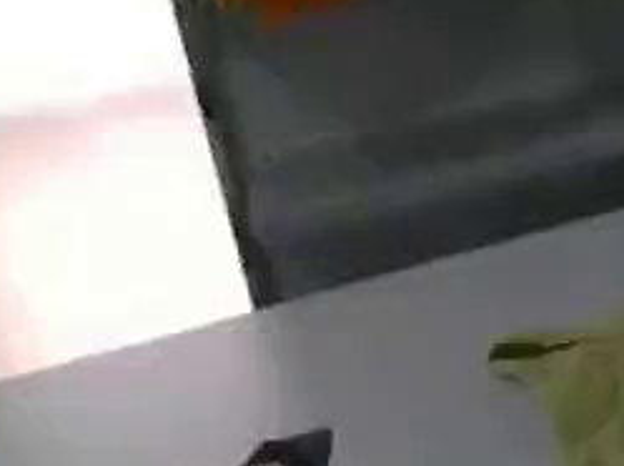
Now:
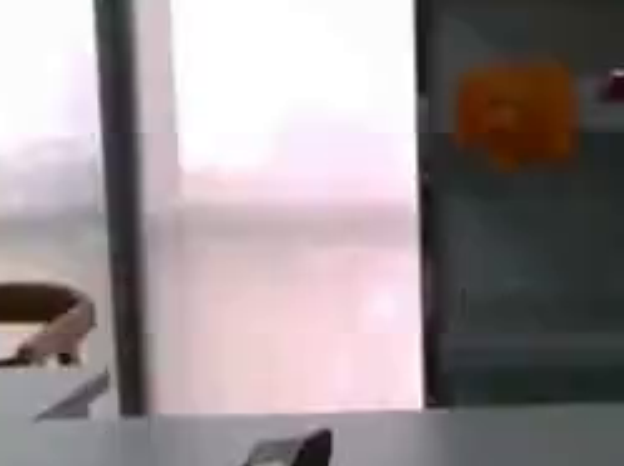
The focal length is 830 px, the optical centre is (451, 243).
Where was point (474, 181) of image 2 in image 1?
[250, 38]
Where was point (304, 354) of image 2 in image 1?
[111, 256]
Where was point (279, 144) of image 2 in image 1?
[18, 32]
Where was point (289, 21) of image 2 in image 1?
out of view
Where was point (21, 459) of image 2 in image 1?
out of view
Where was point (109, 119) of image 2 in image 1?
out of view
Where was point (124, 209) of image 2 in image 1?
out of view
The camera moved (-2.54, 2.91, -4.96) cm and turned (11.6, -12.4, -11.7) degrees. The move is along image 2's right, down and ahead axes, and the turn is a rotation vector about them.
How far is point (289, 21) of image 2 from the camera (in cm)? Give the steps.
Same point in image 1: out of view, so can't triangulate
Depth by eye ~ 180.2 cm
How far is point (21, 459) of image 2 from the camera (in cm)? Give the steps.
Same point in image 1: out of view, so can't triangulate
Depth by eye ~ 64.1 cm
